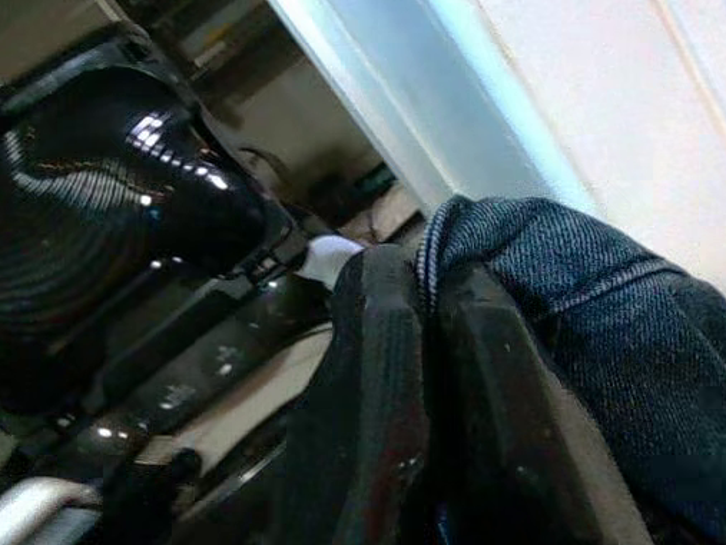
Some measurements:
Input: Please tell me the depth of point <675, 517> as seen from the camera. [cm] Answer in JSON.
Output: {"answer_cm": 8.4}
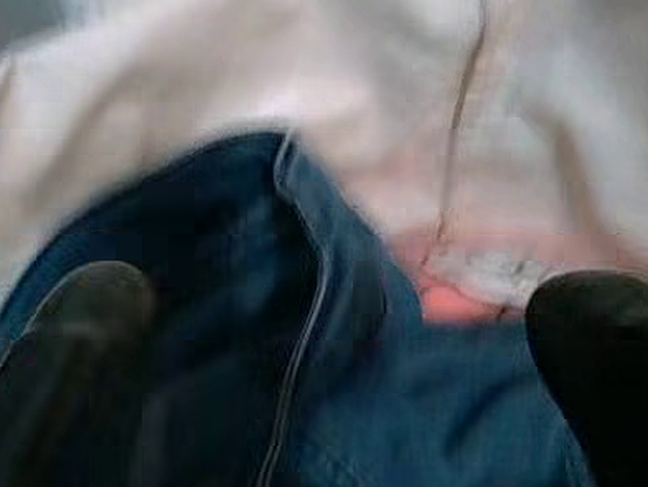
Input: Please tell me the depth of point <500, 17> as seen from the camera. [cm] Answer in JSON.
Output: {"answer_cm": 25.6}
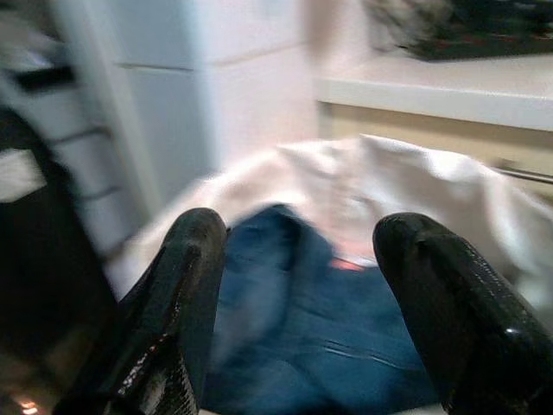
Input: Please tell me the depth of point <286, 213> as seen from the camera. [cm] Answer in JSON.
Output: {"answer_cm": 36.7}
